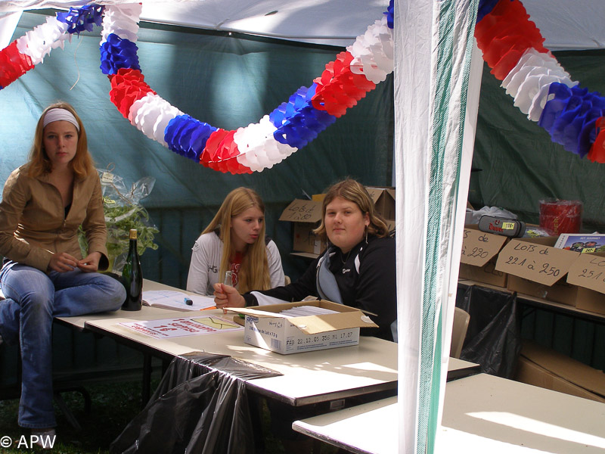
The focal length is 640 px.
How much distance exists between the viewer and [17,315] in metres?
2.82

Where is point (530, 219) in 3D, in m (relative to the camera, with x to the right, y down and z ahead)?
(1.57, -0.05, 4.44)

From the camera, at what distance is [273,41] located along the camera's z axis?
4785 millimetres

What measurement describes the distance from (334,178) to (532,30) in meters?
3.53

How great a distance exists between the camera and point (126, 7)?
125 inches

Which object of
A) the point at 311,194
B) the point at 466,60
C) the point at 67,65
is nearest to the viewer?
the point at 466,60

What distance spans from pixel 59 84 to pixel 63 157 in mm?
1055

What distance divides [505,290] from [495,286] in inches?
5.0

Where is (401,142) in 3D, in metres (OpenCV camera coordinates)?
(0.21, -0.18, 1.37)

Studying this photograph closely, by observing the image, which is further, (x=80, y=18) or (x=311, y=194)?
(x=311, y=194)

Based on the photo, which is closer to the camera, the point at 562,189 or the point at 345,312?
the point at 345,312

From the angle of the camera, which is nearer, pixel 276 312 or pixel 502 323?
pixel 276 312

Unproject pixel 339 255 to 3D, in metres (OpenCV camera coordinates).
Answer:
(0.17, 0.13, 2.84)

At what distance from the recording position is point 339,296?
8.96 feet

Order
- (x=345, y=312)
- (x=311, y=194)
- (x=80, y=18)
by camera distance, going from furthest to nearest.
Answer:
(x=311, y=194) > (x=80, y=18) > (x=345, y=312)

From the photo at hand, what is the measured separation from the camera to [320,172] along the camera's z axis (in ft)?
16.9

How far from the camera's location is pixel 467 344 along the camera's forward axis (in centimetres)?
368

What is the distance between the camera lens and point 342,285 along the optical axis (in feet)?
9.00

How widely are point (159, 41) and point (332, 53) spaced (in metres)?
1.36

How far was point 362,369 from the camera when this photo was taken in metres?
1.91

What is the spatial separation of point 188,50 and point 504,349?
2846 mm

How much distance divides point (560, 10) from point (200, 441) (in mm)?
2893

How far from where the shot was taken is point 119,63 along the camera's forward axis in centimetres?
327
